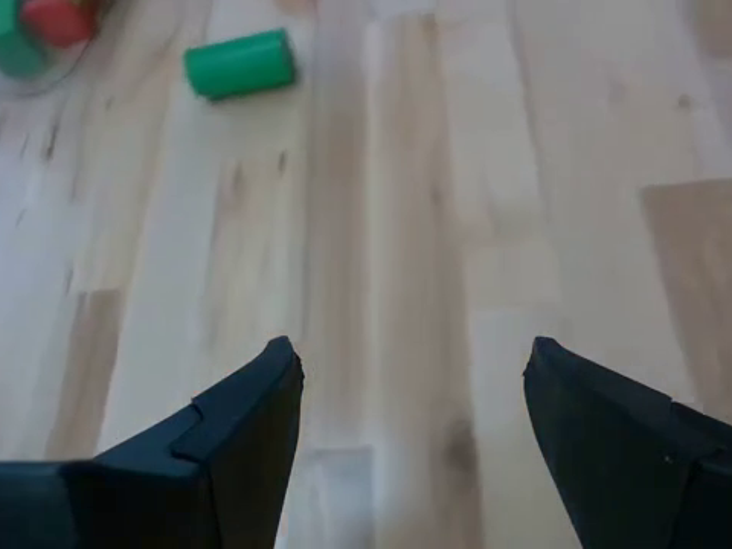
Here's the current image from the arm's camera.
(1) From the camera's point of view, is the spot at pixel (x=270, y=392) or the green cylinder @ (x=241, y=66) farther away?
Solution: Farther: the green cylinder @ (x=241, y=66)
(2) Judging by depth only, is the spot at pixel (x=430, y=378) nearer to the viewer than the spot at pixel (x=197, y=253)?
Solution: yep
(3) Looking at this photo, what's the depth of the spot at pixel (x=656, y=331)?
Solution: Estimated at 8.2 in.
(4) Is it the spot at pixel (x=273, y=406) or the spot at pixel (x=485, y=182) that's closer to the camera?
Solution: Looks like the spot at pixel (x=273, y=406).
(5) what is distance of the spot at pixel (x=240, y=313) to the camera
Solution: It's roughly 9.7 in from the lens.
